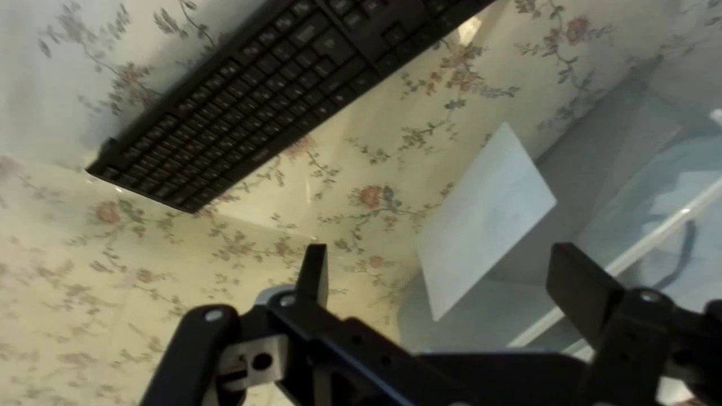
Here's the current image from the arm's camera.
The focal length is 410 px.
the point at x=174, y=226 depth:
55.8 cm
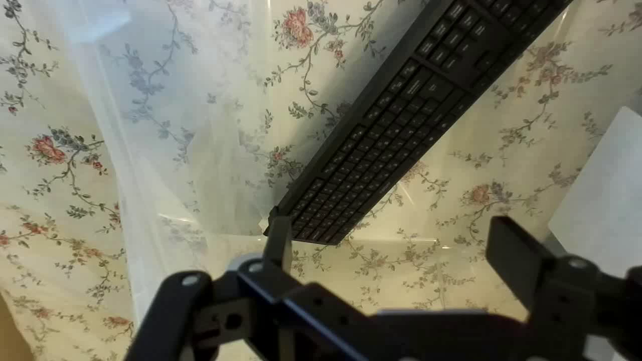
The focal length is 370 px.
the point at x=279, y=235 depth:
13.7 cm
